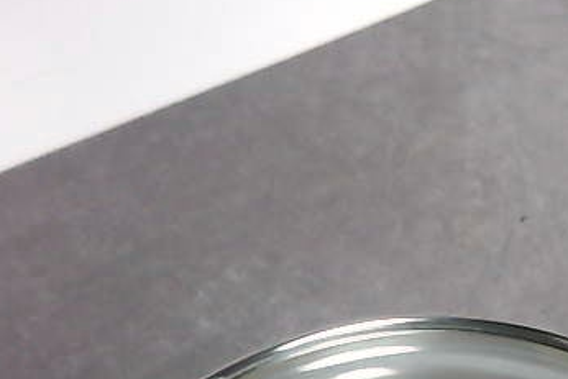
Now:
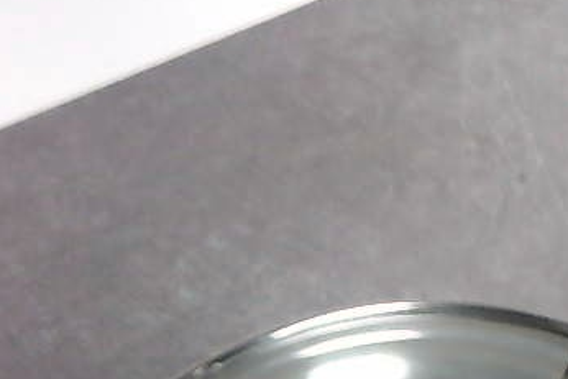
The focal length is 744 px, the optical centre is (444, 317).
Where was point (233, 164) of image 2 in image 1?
[251, 200]
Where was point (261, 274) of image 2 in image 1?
[276, 306]
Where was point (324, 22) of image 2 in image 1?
[338, 62]
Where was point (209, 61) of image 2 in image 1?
[228, 99]
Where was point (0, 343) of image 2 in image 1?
[30, 367]
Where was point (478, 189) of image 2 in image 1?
[482, 229]
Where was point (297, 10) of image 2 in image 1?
[313, 51]
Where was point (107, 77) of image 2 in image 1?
[132, 113]
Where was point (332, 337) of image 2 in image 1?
moved
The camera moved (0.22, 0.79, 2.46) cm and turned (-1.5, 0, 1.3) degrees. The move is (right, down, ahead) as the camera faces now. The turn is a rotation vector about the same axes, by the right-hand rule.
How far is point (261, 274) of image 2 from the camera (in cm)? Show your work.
Same point in image 1: (276, 306)
Lens distortion: small
With the camera's turn undone = (276, 306) rotated by (1.5, 0, -1.3) degrees = (275, 290)
Disparity in y = 290 - 274 = 16 px
Pixels from centre = 290 - 317 = -27 px
Depth = (focal length × move down - pixels from centre × move ahead) / disparity = (744 × 0.79 - (-27) × 2.46) / 16 = (587.76 - (-66.42)) / 16 = 654.18 / 16 = 40.9 cm
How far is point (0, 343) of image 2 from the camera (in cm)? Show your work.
Same point in image 1: (30, 367)
Lens distortion: small
With the camera's turn undone = (30, 367) rotated by (1.5, 0, -1.3) degrees = (32, 357)
Disparity in x = 32 - 0 = 32 px
Pixels from centre = 32 - 444 = -412 px
Depth = (focal length × move right - pixels from centre × move ahead) / disparity = (744 × 0.22 - (-412) × 2.46) / 32 = (163.68 - (-1013.52)) / 32 = 1177.2 / 32 = 36.8 cm
